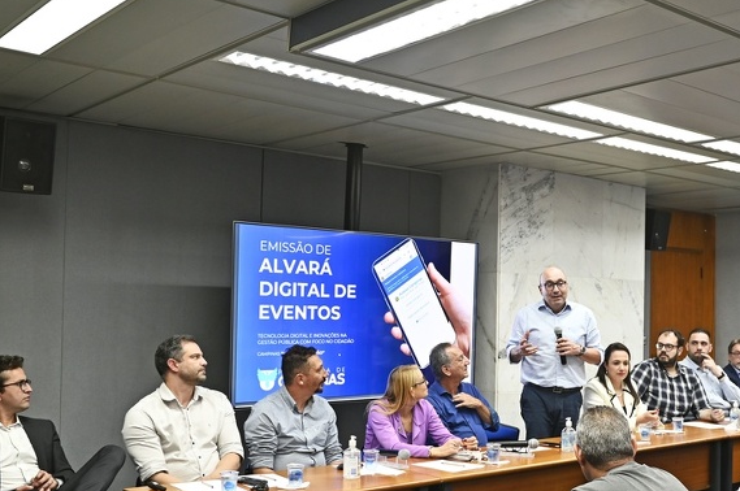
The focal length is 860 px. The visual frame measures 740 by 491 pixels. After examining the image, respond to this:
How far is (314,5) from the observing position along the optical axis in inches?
138

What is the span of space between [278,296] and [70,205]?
4.67 feet

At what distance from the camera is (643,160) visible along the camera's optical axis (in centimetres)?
655

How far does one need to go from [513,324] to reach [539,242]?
874 millimetres

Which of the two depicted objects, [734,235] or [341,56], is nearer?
[341,56]

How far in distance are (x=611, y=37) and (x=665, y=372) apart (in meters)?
3.91

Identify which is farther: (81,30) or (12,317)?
(12,317)

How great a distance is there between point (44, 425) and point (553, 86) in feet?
9.96

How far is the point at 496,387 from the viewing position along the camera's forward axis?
6965 mm

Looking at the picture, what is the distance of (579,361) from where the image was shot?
19.9ft

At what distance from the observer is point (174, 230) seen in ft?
20.2

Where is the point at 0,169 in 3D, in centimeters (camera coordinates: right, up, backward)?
(-210, 43, -528)

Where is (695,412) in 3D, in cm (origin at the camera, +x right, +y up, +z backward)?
(262, -135, -668)

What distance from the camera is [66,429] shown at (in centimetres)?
566

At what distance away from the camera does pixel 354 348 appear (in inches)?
251

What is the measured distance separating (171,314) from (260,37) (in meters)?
2.75

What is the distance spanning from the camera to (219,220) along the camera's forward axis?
6.34m

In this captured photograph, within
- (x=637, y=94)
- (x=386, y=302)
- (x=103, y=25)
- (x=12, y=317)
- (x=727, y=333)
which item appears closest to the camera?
(x=103, y=25)

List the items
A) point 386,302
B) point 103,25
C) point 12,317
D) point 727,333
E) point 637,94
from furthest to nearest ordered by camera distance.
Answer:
point 727,333 > point 386,302 > point 12,317 > point 637,94 > point 103,25

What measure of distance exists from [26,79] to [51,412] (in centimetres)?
207

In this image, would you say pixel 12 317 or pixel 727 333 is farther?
pixel 727 333

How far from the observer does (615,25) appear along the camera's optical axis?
3388 mm

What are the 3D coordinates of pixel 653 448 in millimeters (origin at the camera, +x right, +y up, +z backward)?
(1757, -1262, -5147)
